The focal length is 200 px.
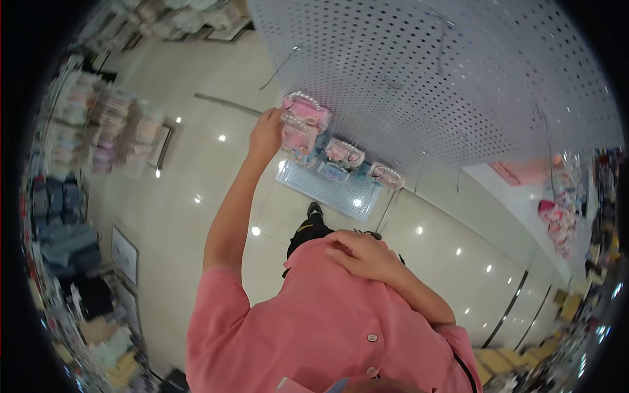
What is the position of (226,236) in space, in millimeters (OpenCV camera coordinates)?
(-181, 48, 329)

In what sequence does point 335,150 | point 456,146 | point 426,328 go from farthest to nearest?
point 335,150
point 456,146
point 426,328

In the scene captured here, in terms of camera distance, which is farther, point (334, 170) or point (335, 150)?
point (334, 170)

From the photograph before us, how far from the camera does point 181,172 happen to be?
1538 mm

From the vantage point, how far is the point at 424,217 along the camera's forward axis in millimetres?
1443

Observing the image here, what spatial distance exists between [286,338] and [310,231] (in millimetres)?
533

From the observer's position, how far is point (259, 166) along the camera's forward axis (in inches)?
15.33

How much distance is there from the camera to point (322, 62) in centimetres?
33.1

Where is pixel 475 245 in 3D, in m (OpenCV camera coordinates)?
(1.566, 0.372, 1.655)

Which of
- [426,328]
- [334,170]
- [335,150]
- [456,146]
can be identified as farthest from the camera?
[334,170]

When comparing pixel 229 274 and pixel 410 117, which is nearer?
pixel 229 274

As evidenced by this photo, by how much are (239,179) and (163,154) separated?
5.632ft

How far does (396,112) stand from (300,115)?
28.0 cm

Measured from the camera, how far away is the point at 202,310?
205 millimetres

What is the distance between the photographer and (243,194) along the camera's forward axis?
14.24 inches

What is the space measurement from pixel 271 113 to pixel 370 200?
34.68 inches

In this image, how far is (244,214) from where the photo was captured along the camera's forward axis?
36.7 cm

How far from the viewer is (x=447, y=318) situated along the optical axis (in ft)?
1.02

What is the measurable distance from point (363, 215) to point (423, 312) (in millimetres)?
915

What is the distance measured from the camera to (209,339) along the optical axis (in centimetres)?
17.1

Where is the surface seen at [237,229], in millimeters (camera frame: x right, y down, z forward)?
(-167, 36, 352)

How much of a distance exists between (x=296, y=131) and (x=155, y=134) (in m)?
1.30
